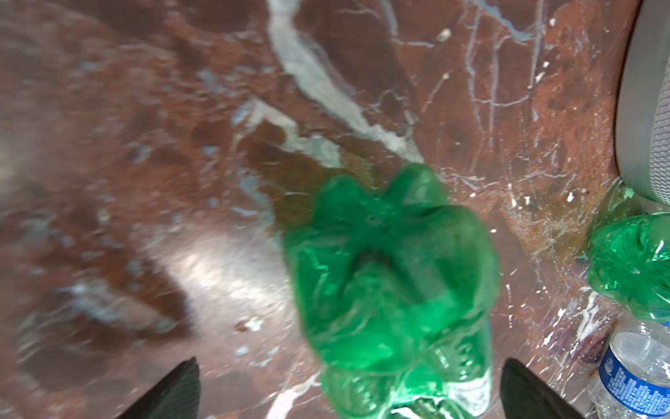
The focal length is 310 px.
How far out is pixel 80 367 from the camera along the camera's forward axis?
9.7 cm

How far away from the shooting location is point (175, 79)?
0.079m

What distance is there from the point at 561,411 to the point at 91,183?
0.404 ft

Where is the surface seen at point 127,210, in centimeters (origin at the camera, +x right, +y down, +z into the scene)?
(-5.6, 0.0, 8.6)

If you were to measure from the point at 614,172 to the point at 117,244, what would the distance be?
26.7 centimetres

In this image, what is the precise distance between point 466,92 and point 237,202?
94 millimetres

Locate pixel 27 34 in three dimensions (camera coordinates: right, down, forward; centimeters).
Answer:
(-6.4, -3.4, 6.6)

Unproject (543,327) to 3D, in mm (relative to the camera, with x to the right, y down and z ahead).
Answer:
(162, 85, 233)

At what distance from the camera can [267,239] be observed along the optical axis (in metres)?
0.107

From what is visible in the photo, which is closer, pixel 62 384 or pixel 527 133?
pixel 62 384

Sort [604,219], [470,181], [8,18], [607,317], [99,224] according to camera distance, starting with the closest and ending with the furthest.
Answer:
[8,18] → [99,224] → [470,181] → [604,219] → [607,317]

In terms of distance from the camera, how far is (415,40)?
0.333 ft

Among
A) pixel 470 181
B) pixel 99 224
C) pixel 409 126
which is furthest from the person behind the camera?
pixel 470 181

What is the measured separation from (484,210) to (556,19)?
0.269ft

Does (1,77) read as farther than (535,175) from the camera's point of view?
No

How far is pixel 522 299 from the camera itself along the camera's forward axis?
7.96 inches

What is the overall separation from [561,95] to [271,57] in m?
0.140

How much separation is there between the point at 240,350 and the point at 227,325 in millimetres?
13

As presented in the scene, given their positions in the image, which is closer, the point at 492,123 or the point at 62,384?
the point at 62,384

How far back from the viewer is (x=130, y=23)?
72mm

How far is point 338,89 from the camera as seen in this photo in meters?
0.097

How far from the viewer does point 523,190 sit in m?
0.158

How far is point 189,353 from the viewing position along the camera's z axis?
111 mm
